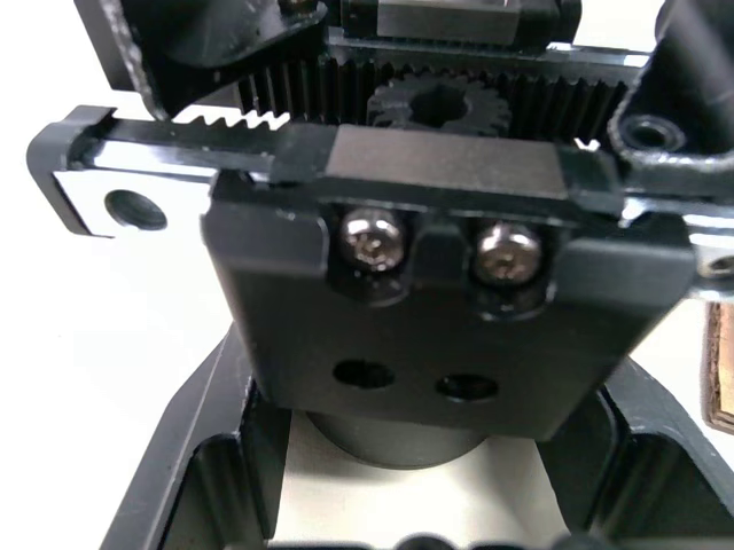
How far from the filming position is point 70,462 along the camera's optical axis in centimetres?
8.4

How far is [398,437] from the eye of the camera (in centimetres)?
6.9

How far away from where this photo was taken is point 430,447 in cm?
7.2

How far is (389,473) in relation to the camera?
0.085 meters

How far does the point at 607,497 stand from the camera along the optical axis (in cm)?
6.2

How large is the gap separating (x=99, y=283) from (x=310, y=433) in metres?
0.065

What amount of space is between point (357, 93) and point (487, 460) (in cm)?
6.9

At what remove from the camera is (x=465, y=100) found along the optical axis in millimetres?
52

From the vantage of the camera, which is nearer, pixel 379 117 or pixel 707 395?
pixel 379 117

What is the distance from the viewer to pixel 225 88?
0.056 metres

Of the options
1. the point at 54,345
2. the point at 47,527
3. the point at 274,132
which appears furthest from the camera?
the point at 54,345

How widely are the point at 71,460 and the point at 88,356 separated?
22 millimetres

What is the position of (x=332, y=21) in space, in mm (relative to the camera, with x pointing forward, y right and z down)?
(59, -4, -33)

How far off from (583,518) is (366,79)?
6.9cm

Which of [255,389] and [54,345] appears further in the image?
[54,345]

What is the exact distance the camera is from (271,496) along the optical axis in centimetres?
6.7

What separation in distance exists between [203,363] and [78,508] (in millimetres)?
40

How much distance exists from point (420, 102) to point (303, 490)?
0.069 metres

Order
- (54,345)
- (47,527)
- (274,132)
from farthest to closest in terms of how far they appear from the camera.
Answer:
1. (54,345)
2. (47,527)
3. (274,132)

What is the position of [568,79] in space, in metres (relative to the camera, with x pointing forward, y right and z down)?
(0.055, 0.025, -0.023)

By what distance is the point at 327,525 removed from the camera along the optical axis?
0.079 m

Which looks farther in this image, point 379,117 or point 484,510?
point 484,510

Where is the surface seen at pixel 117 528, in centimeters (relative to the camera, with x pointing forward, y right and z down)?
(5.1, -2.8, 2.9)
